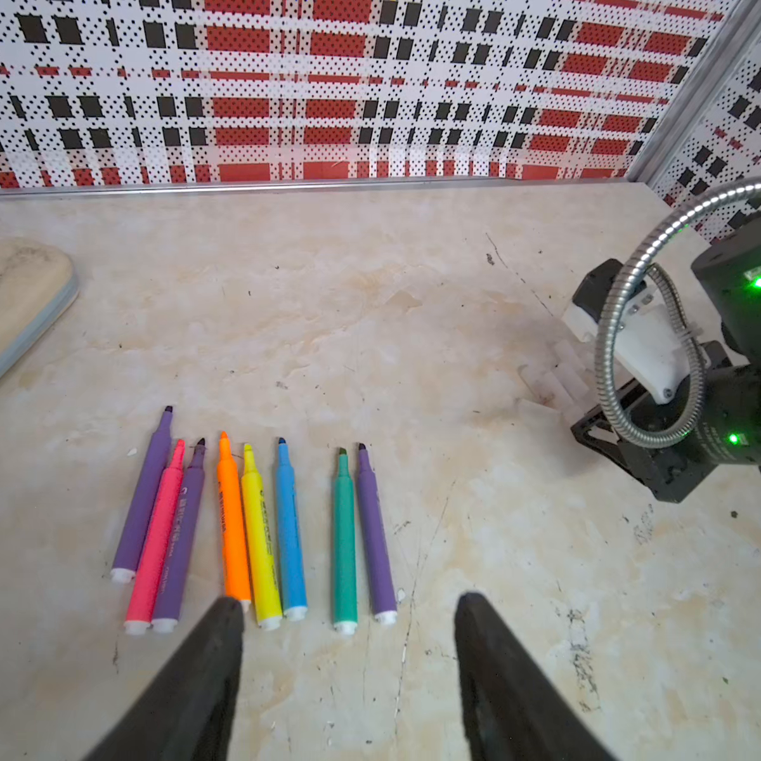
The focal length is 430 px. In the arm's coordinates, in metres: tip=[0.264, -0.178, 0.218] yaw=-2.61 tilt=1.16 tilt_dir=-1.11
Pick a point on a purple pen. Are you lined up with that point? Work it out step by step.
Purple pen: at (367, 482)
Where the gripper would land if lowered straight down: (294, 700)
Gap right in the image ≈ 0.046 m
Gap up in the image ≈ 0.129 m
Image right, in the arm's axes = (cos(yaw), sin(yaw)) = (cos(-2.61), sin(-2.61)) = (-0.862, -0.507)
Image up, in the arm's axes = (-sin(yaw), cos(yaw)) = (0.507, -0.862)
Move = gap right * image right + gap up * image up = 0.046 * (-0.862, -0.507) + 0.129 * (0.507, -0.862) = (0.026, -0.135) m
New position = tip + move = (0.264, -0.178) + (0.026, -0.135) = (0.290, -0.313) m
Length of the move = sqrt(0.026^2 + (-0.135)^2) = 0.137 m
Lined up (within 0.02 m)? 0.137 >= 0.02, so no
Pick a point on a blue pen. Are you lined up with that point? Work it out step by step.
Blue pen: at (286, 493)
Where the gripper would land if lowered straight down: (294, 700)
Gap right in the image ≈ -0.015 m
Gap up in the image ≈ 0.116 m
Image right, in the arm's axes = (cos(yaw), sin(yaw)) = (cos(-2.61), sin(-2.61)) = (-0.862, -0.507)
Image up, in the arm's axes = (-sin(yaw), cos(yaw)) = (0.507, -0.862)
Move = gap right * image right + gap up * image up = -0.015 * (-0.862, -0.507) + 0.116 * (0.507, -0.862) = (0.072, -0.092) m
New position = tip + move = (0.264, -0.178) + (0.072, -0.092) = (0.336, -0.270) m
Length of the move = sqrt(0.072^2 + (-0.092)^2) = 0.117 m
Lined up (within 0.02 m)? 0.117 >= 0.02, so no
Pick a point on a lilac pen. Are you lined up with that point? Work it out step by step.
Lilac pen: at (169, 600)
Where the gripper would land if lowered straight down: (294, 700)
Gap right in the image ≈ -0.082 m
Gap up in the image ≈ 0.046 m
Image right, in the arm's axes = (cos(yaw), sin(yaw)) = (cos(-2.61), sin(-2.61)) = (-0.862, -0.507)
Image up, in the arm's axes = (-sin(yaw), cos(yaw)) = (0.507, -0.862)
Move = gap right * image right + gap up * image up = -0.082 * (-0.862, -0.507) + 0.046 * (0.507, -0.862) = (0.094, 0.002) m
New position = tip + move = (0.264, -0.178) + (0.094, 0.002) = (0.358, -0.176) m
Length of the move = sqrt(0.094^2 + 0.002^2) = 0.094 m
Lined up (within 0.02 m)? 0.094 >= 0.02, so no
